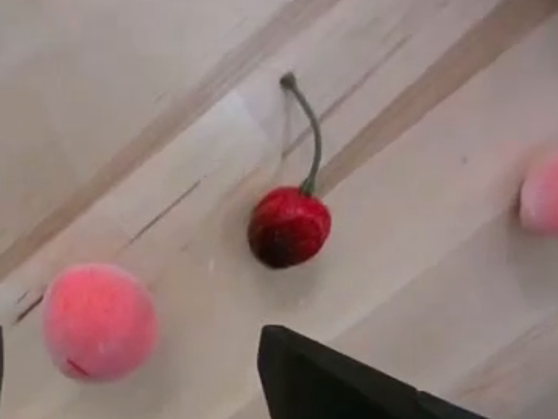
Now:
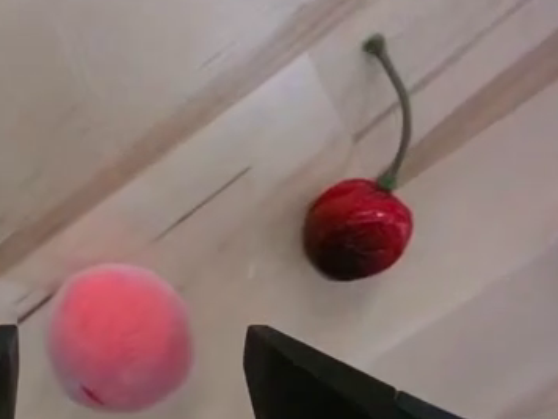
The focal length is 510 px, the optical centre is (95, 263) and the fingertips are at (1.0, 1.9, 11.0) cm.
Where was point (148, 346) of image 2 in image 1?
[122, 330]
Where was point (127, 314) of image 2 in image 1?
[105, 305]
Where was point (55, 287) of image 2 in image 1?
[46, 285]
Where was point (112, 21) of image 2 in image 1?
[80, 75]
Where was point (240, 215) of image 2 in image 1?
[195, 220]
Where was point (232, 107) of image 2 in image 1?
[178, 136]
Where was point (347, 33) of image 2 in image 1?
[266, 72]
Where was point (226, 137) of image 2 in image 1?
[176, 159]
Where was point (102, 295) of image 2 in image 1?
[81, 284]
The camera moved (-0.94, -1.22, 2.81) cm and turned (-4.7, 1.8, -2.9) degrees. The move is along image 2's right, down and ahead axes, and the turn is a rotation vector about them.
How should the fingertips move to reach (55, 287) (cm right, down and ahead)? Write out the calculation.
Same point in image 1: (46, 285)
Lens distortion: small
Corrected for the turn = (46, 285) rotated by (4.7, -1.8, 2.9) degrees = (30, 240)
Parallax in y = 240 - 287 = -47 px
Pixels from centre = 240 - 263 = -23 px
Depth = (focal length * move down - pixels from centre * move ahead) / parallax = (510 * (-1.22) - (-23) * 2.81) / (-47) = (-622.2 - (-64.63)) / (-47) = -557.57 / (-47) = 11.9 cm
Right of the camera = (x - centre x) * depth / focal length = (55 - 95) * 11.9 / 510 = -0.9 cm
Down from the camera = (y - centre y) * depth / focal length = (287 - 263) * 11.9 / 510 = 0.6 cm
Offset = (right, down, depth) - fingertips = (-0.9, 0.6, 11.9) - (1.0, 1.9, 11.0) = (-1.9, -1.3, 0.9) cm
Between the fingers? maybe
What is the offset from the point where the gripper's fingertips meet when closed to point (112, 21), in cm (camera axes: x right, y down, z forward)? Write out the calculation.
Same point in image 1: (80, 75)
Lens distortion: small
Corrected for the turn = (80, 75) rotated by (4.7, -1.8, 2.9) degrees = (74, 25)
Parallax in x = 74 - 112 = -38 px
Pixels from centre = 74 - 95 = -21 px
Depth = (focal length * move right - pixels from centre * move ahead) / parallax = (510 * (-0.94) - (-21) * 2.81) / (-38) = (-479.4 - (-59.01)) / (-38) = -420.39 / (-38) = 11.1 cm
Right of the camera = (x - centre x) * depth / focal length = (112 - 95) * 11.1 / 510 = 0.4 cm
Down from the camera = (y - centre y) * depth / focal length = (21 - 263) * 11.1 / 510 = -5.3 cm
Offset = (right, down, depth) - fingertips = (0.4, -5.3, 11.1) - (1.0, 1.9, 11.0) = (-0.6, -7.2, 0.1) cm
Between the fingers? no
